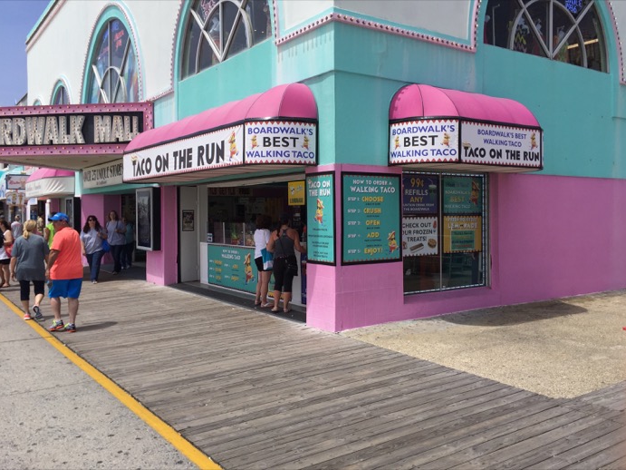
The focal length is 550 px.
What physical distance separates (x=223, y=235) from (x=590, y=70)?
8784mm

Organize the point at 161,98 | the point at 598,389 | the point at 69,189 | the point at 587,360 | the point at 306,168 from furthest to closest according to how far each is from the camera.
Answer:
the point at 69,189 > the point at 161,98 > the point at 306,168 > the point at 587,360 > the point at 598,389

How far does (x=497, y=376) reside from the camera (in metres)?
5.94

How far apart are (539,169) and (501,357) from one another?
387 cm

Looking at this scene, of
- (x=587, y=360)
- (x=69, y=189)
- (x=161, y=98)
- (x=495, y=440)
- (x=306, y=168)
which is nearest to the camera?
(x=495, y=440)

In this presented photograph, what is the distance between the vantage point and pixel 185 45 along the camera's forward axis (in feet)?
41.0

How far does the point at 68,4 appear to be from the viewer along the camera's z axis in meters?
19.6

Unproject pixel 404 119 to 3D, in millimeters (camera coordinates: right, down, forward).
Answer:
(1388, -1752, 8296)

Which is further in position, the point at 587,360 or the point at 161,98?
the point at 161,98

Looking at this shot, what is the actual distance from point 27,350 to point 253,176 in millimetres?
4779

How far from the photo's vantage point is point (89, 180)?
697 inches

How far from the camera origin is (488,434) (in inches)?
174

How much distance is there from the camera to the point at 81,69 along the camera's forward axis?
61.5 feet

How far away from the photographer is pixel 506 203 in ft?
33.4

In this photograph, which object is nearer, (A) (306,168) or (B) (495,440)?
(B) (495,440)

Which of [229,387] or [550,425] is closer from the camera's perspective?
[550,425]

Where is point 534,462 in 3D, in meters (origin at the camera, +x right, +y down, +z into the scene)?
(1.59, 1.63, 3.93)

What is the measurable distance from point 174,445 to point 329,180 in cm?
471

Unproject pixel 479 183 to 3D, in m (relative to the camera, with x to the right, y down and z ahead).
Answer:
(3.09, -0.95, 10.12)

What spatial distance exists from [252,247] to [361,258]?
145 inches

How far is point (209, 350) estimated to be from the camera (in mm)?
7150

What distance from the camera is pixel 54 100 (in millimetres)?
22368

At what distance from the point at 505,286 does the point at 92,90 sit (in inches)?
587
